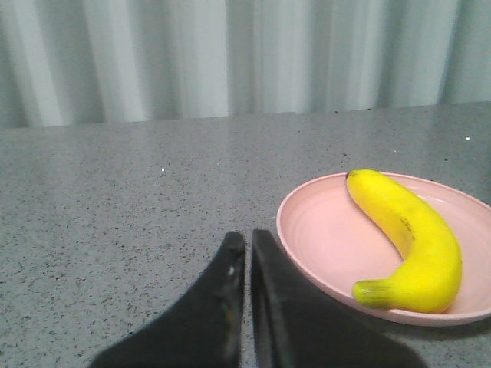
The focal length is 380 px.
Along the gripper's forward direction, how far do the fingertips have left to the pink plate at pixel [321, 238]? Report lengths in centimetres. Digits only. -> 20.9
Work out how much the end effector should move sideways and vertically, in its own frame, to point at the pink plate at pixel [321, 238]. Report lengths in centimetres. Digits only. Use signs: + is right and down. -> +7.4, +11.3
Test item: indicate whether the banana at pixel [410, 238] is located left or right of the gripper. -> right
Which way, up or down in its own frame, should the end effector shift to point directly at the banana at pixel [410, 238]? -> down
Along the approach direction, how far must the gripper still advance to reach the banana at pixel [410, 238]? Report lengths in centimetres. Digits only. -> 15.7
